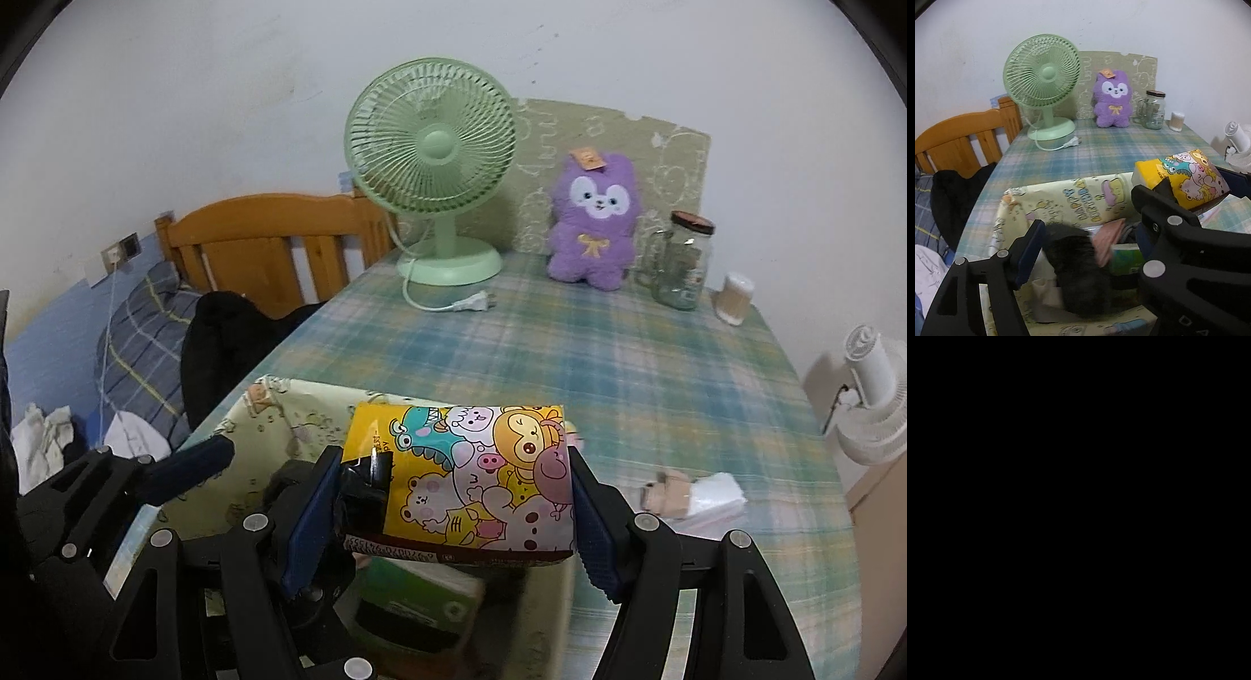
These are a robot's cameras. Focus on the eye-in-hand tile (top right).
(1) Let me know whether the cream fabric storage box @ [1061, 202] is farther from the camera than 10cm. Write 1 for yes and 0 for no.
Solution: 1
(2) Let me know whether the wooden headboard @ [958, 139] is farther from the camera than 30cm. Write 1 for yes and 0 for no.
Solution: 1
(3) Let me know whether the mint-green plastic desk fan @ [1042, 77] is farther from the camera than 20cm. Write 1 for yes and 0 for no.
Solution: 1
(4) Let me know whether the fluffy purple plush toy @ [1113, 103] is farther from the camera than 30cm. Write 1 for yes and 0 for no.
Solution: 1
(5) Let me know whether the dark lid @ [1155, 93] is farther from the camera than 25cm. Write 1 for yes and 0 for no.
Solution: 1
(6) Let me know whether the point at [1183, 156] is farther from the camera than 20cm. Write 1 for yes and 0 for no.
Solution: 0
